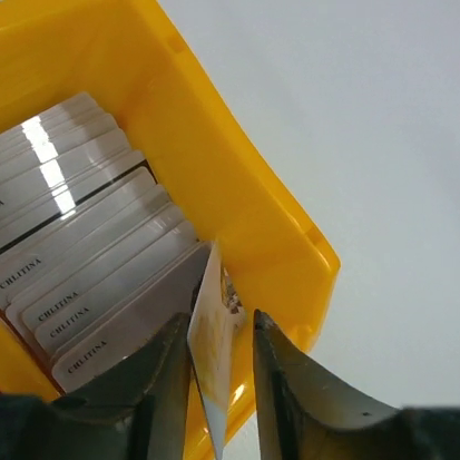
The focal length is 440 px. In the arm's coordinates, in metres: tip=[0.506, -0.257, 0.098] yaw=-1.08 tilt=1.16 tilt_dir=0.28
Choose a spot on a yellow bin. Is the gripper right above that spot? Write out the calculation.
Yellow bin: pixel (279, 223)
Going straight down, the gripper lands at: (216, 324)
Offset right in the image ≈ 0.028 m
Offset up in the image ≈ 0.042 m
Image right, in the arm's axes = (cos(yaw), sin(yaw)) = (cos(-1.08), sin(-1.08)) = (0.471, -0.882)
Image up, in the arm's axes = (-sin(yaw), cos(yaw)) = (0.882, 0.471)
Move = offset right × image right + offset up × image up = 0.028 × (0.471, -0.882) + 0.042 × (0.882, 0.471) = (0.050, -0.005) m
Goal = tip + move = (0.506, -0.257) + (0.050, -0.005) = (0.556, -0.262) m
Distance to move = √(0.050² + (-0.005)²) = 0.050 m
Lined up (within 0.02 m)? 0.050 ≥ 0.02, so no
